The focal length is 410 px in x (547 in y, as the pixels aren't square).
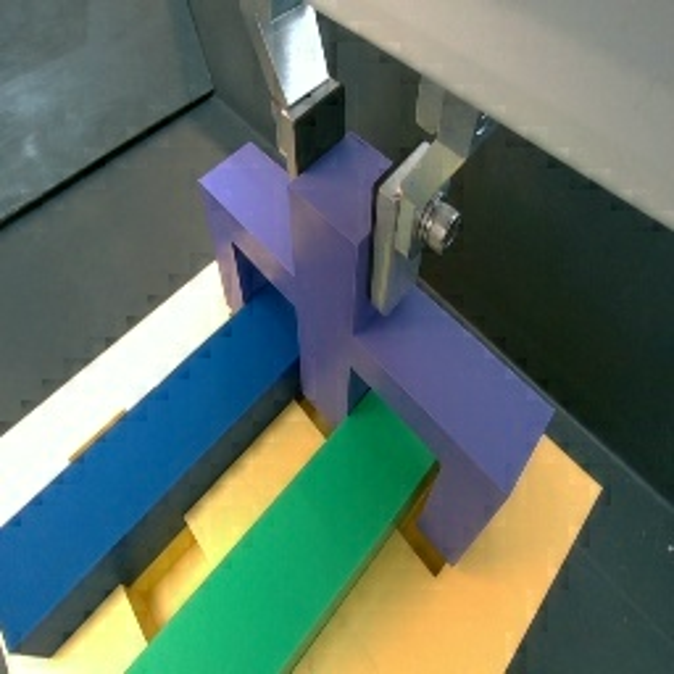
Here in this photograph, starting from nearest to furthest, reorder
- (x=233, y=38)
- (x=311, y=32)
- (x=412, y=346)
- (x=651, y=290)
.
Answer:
1. (x=311, y=32)
2. (x=412, y=346)
3. (x=651, y=290)
4. (x=233, y=38)

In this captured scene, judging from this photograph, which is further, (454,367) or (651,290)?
(651,290)

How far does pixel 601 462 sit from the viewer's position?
25.4 centimetres

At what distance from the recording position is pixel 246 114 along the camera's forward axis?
0.433 metres

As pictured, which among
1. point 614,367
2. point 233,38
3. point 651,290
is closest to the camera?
point 651,290

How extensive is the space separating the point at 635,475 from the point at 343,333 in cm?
21.6

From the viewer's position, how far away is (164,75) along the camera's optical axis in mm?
442

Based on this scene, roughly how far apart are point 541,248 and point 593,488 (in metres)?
0.112

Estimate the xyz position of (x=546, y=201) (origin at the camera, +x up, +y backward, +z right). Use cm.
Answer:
(6.0, -24.1, 12.8)

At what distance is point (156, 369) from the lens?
234 millimetres

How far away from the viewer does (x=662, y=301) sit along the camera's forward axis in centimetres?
21.4

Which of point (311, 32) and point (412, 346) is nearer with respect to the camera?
point (311, 32)

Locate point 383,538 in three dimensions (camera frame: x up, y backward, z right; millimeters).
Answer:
(-63, -170, 22)

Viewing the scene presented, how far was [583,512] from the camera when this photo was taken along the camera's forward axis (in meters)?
0.188

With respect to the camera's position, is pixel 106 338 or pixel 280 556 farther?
pixel 106 338

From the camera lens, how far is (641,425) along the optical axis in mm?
239

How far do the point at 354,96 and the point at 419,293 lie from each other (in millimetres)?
207

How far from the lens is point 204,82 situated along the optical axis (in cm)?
46.1

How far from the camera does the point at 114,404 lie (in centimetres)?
22.4

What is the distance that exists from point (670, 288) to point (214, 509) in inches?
9.62

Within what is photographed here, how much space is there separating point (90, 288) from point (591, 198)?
0.362 metres

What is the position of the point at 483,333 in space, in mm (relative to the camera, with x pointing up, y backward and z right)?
(2, -299, 112)

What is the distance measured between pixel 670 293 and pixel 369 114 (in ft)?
0.691
